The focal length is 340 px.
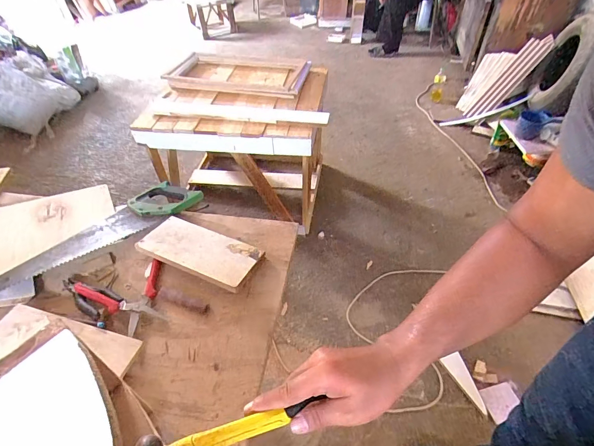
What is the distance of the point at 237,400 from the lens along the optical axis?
0.530 m

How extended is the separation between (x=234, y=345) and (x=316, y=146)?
162.6 cm

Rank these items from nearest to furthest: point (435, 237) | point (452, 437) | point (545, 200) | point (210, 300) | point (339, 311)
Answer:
1. point (545, 200)
2. point (210, 300)
3. point (452, 437)
4. point (339, 311)
5. point (435, 237)

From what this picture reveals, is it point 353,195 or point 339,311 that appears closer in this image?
point 339,311

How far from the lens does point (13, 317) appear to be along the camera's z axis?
1.994 feet

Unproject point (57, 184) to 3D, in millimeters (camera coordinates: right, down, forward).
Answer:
(-1528, -248, 2191)

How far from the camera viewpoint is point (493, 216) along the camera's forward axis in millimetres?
1717

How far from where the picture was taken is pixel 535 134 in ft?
5.755

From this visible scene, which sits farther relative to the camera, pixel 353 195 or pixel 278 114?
pixel 353 195

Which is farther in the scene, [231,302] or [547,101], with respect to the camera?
[547,101]

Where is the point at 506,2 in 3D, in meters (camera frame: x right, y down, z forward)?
(1.327, -1.393, 2.175)

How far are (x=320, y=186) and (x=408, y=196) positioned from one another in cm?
48.4

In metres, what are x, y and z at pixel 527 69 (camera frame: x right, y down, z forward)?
(1.397, -0.928, 2.084)

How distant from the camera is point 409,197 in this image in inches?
73.47

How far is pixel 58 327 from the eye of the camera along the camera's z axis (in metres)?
0.312

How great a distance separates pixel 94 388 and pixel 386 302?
1.327 meters

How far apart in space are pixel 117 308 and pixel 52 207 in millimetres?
350

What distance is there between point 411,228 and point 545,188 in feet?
4.679

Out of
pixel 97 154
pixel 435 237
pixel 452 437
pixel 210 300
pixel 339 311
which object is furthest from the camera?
pixel 97 154

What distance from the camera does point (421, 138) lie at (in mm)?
2254

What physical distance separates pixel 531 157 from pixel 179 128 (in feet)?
5.902

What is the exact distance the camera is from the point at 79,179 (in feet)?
7.041

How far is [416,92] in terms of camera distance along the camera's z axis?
2613 millimetres
